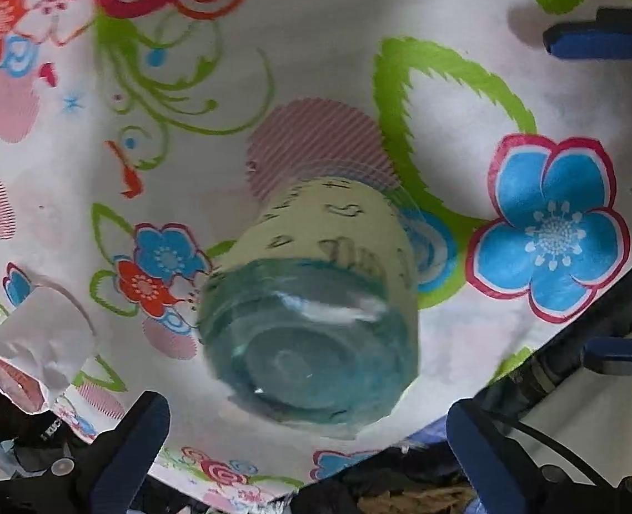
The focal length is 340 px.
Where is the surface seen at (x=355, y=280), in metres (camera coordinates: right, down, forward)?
(0.008, 0.005, 0.072)

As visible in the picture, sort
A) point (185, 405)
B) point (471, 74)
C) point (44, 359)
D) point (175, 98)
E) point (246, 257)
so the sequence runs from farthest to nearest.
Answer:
point (185, 405), point (44, 359), point (175, 98), point (471, 74), point (246, 257)

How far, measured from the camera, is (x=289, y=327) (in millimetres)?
78

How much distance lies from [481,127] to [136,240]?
168 mm

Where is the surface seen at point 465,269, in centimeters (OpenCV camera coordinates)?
(6.6, 0.4, 14.1)

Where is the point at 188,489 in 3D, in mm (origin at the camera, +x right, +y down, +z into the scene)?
(-163, 292, 339)

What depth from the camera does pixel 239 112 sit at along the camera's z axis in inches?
4.90

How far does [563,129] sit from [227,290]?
13.6 cm

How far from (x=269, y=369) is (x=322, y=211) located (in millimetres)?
44

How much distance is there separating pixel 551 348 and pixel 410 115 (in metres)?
0.311

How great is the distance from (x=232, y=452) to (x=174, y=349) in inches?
4.95

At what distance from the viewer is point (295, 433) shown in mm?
222

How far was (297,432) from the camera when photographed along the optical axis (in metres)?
0.221

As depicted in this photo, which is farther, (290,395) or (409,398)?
(409,398)

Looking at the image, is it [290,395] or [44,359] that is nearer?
[290,395]

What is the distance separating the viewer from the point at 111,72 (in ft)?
0.390

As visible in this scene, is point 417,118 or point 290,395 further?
point 417,118

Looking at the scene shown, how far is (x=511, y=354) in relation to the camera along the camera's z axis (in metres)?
0.158

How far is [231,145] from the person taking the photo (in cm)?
13.2

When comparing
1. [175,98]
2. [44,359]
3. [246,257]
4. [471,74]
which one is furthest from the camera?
[44,359]

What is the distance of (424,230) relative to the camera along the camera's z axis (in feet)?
0.448

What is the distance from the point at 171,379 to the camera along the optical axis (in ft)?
0.713

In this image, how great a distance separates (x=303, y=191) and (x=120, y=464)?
0.328ft
